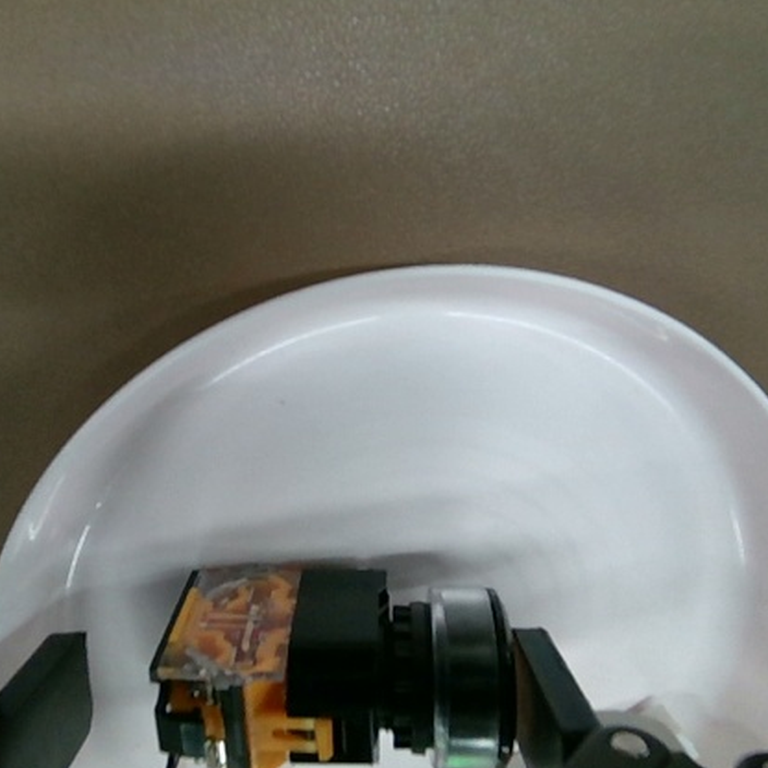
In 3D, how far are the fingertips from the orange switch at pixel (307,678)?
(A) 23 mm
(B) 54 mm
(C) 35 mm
C
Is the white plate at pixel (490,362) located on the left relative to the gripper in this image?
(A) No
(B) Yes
A
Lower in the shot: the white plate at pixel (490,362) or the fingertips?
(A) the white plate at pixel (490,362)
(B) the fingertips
B
